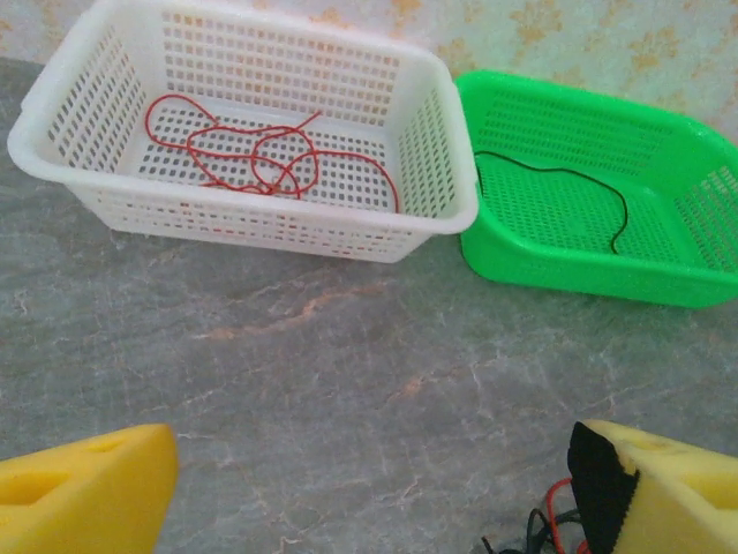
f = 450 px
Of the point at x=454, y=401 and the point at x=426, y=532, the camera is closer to the point at x=426, y=532.
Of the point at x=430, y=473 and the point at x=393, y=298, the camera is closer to the point at x=430, y=473.
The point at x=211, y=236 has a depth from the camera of 397 mm.
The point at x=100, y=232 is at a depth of 401 mm.
